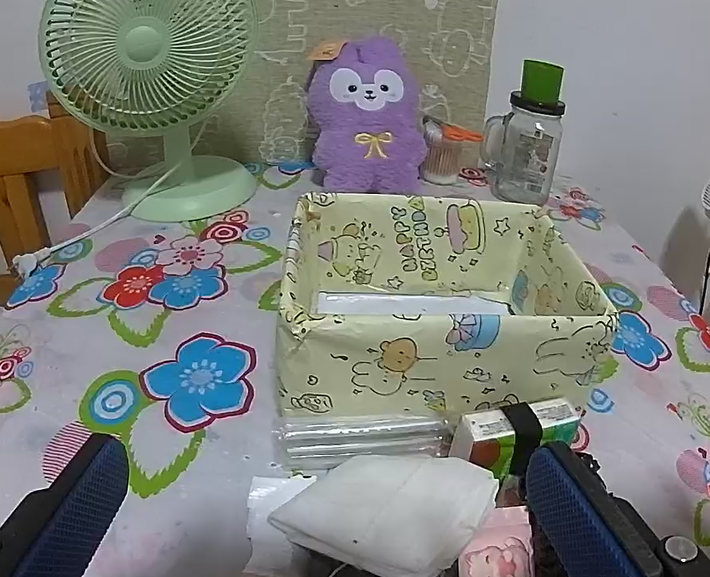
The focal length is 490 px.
(1) Which would the camera see as farther away: pixel 538,479 or pixel 640,215?
Solution: Pixel 640,215
(2) is pixel 672,266 closer than 0.67 m to the camera
Solution: No
(3) From the camera, how far is pixel 216,293? Roughly is fine.
Solution: About 0.43 m
(4) Where along the depth axis is pixel 121,209, counting from the camera? Roughly is fine.
Solution: About 0.56 m
(5) Calculate the distance from pixel 538,479 to pixel 640,215. Roughly is fine.
Solution: About 0.88 m
(6) What's the depth to pixel 652,113? Roughly is fine.
Solution: About 0.70 m
(7) Distance of pixel 240,159 from the lens? Roughly is fine.
Solution: About 0.70 m
